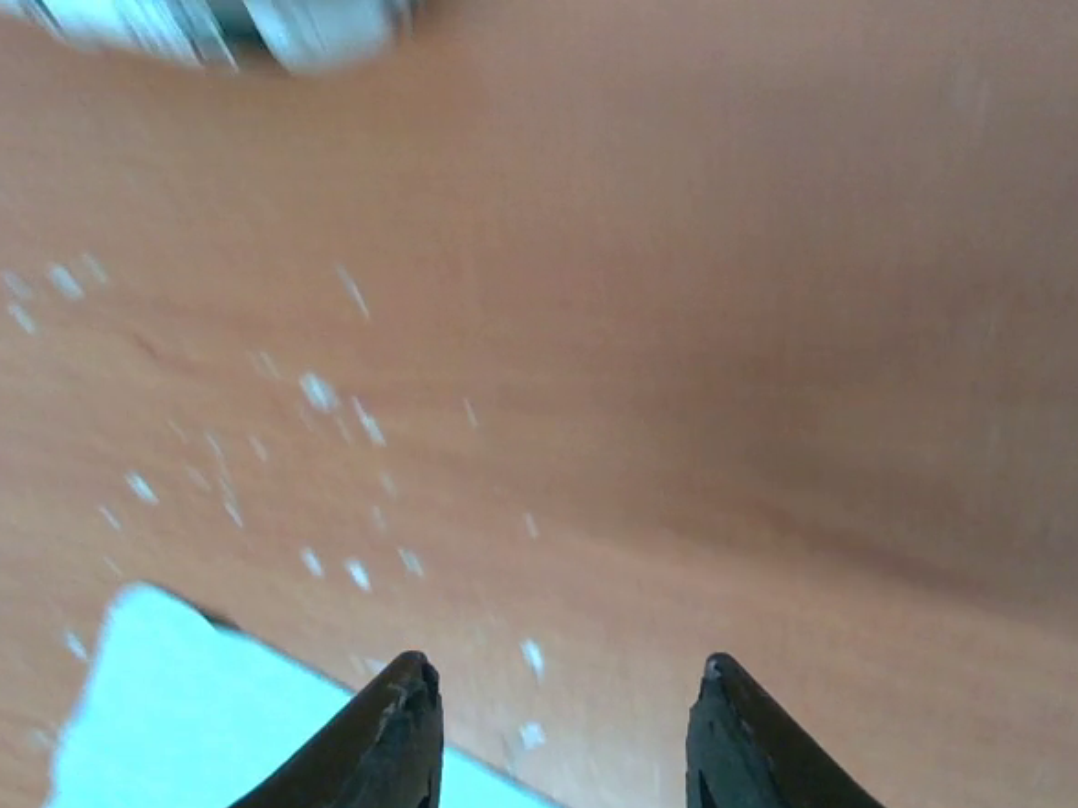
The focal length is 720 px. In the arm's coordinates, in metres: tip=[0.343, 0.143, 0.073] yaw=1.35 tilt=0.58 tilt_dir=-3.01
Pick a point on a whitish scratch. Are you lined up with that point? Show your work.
Whitish scratch: at (345, 279)
Where the gripper would land: (629, 603)
Offset right in the image ≈ -0.066 m
Offset up in the image ≈ 0.075 m
Image right, in the arm's axes = (cos(yaw), sin(yaw)) = (cos(1.35), sin(1.35)) = (0.219, 0.976)
Image up, in the arm's axes = (-sin(yaw), cos(yaw)) = (-0.976, 0.219)
Move = offset right × image right + offset up × image up = -0.066 × (0.219, 0.976) + 0.075 × (-0.976, 0.219) = (-0.088, -0.048) m
New position = tip + move = (0.343, 0.143) + (-0.088, -0.048) = (0.255, 0.095) m
Length of the move = √((-0.088)² + (-0.048)²) = 0.100 m
Lined up (within 0.02 m)? 0.100 ≥ 0.02, so no
